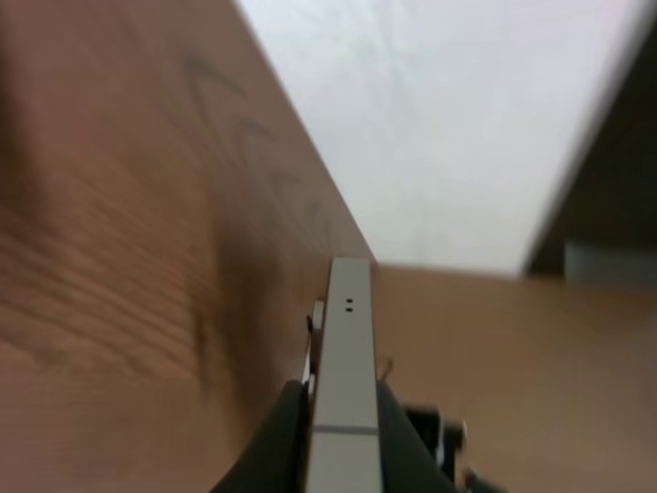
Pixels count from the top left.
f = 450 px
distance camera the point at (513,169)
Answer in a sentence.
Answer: I'd estimate 63.2 cm.
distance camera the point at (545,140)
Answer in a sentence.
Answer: I'd estimate 55.6 cm.
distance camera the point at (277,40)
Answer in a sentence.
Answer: I'd estimate 47.7 cm.
